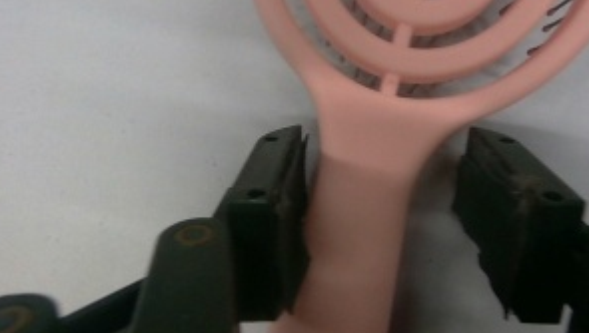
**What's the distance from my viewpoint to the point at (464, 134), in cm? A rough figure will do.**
11 cm

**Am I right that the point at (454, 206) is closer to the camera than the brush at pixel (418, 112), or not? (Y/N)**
N

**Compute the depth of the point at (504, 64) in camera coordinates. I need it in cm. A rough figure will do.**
10 cm

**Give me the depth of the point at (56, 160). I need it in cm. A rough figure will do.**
12 cm

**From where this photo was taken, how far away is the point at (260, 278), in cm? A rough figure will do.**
7 cm

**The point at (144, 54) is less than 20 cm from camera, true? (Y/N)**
Y

